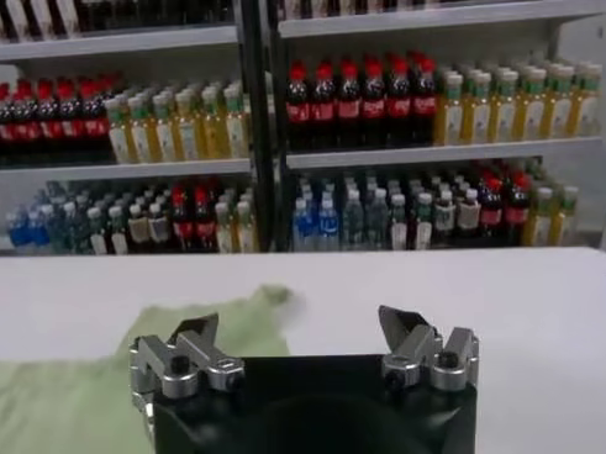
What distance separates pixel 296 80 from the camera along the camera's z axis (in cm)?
115.4

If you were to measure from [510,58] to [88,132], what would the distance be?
139.3 centimetres

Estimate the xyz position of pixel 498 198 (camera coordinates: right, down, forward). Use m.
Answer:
(0.581, -0.086, 1.236)

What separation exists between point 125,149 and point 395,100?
82.1 centimetres

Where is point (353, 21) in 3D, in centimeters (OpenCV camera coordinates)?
(13.0, -53.5, 107.1)

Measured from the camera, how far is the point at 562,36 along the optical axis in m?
1.365

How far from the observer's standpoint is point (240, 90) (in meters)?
1.197

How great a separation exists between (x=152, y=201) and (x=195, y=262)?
3.120ft

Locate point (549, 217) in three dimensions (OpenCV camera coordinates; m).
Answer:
(0.749, -0.028, 1.259)

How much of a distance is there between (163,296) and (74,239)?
3.567 feet

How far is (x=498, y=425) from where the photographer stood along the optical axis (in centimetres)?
29.7

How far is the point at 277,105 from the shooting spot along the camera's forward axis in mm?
1177

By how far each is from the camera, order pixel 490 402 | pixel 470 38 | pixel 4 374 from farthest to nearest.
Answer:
1. pixel 470 38
2. pixel 4 374
3. pixel 490 402

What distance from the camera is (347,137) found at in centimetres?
122.2

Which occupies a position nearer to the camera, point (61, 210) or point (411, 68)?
point (411, 68)

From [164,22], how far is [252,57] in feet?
1.040

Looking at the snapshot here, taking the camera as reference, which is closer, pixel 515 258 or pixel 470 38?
pixel 515 258

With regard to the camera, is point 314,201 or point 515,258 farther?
point 314,201

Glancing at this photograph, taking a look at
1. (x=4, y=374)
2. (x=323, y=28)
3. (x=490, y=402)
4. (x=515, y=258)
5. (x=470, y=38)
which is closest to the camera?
(x=490, y=402)

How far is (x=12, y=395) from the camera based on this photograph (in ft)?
1.115

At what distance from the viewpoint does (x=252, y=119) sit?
42.76 inches

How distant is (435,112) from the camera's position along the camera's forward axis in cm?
118.9

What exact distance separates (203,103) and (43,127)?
495mm
